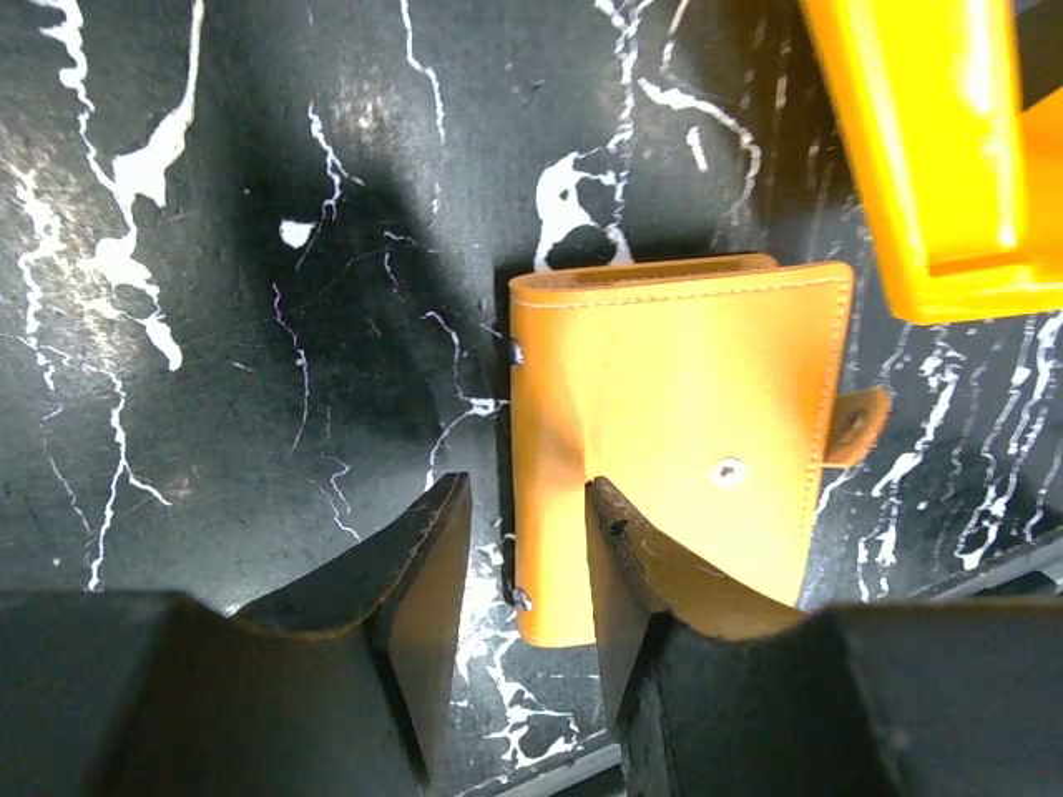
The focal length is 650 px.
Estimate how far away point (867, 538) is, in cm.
24.9
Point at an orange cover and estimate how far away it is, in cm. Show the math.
Position in the image: (676, 381)
Edges: (513, 463), (877, 431)
Size in the image = √((877 - 513)² + (463 - 431)²) = 365 px
True size ≈ 9.0 cm
Depth = focal length · true size / size in the image = 650 · 9.0 / 365 = 16.0 cm
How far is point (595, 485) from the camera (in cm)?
13.6
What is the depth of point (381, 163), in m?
0.124
